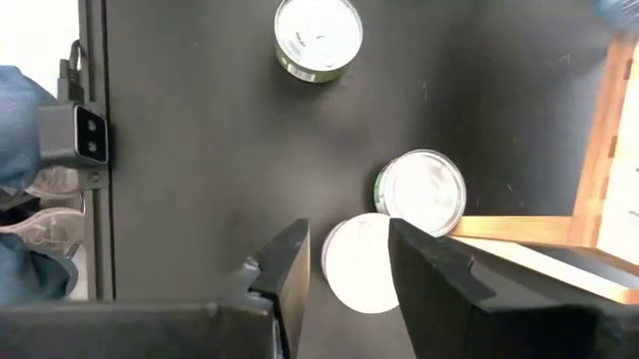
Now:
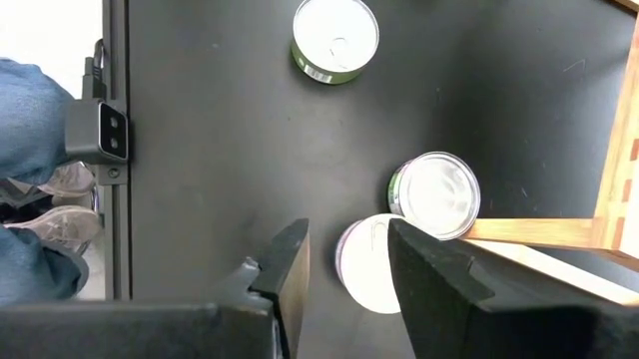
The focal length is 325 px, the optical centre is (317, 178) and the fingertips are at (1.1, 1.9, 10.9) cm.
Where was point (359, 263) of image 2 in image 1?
[344, 263]
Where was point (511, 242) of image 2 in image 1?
[498, 240]
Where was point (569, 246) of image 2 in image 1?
[552, 244]
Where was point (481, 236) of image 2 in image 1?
[467, 234]
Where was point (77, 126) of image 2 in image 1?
[52, 130]
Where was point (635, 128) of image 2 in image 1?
[613, 124]
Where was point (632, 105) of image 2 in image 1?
[610, 103]
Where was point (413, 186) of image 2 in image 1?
[399, 185]
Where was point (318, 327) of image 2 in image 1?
[310, 327]
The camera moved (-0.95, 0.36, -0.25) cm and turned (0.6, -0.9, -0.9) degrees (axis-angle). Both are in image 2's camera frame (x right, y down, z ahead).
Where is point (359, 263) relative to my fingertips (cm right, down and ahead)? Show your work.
In image 1: (344, 263)
Lens distortion: small
With the camera's turn undone = (344, 263) rotated by (-0.6, 0.9, 0.9) degrees = (348, 267)
Shift in x = 348 - 359 = -11 px
Pixels from centre = 348 - 317 = 31 px
Depth = (focal length * move right - pixels from centre * move ahead) / shift = (325 * (-0.95) - 31 * (-0.25)) / (-11) = (-308.75 - (-7.75)) / (-11) = -301 / (-11) = 27.4 cm
Right of the camera = (x - centre x) * depth / focal length = (359 - 317) * 27.4 / 325 = 3.5 cm
Down from the camera = (y - centre y) * depth / focal length = (263 - 178) * 27.4 / 325 = 7.2 cm
Offset = (right, down, depth) - fingertips = (3.5, 7.2, 27.4) - (1.1, 1.9, 10.9) = (2.4, 5.3, 16.5) cm
Is that point where the fingertips would close? no
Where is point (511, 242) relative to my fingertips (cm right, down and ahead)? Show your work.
In image 1: (498, 240)
Lens distortion: small
With the camera's turn undone = (498, 240) rotated by (-0.6, 0.9, 0.9) degrees = (504, 247)
Shift in x = 504 - 511 = -7 px, too small to triangulate
Estimated depth ≈ 26.9 cm
Right of the camera ≈ 16.3 cm
Down from the camera ≈ 5.4 cm
Offset = (right, down, depth) - fingertips = (16.3, 5.4, 26.9) - (1.1, 1.9, 10.9) = (15.2, 3.5, 16.0) cm
Is that point where the fingertips would close? no
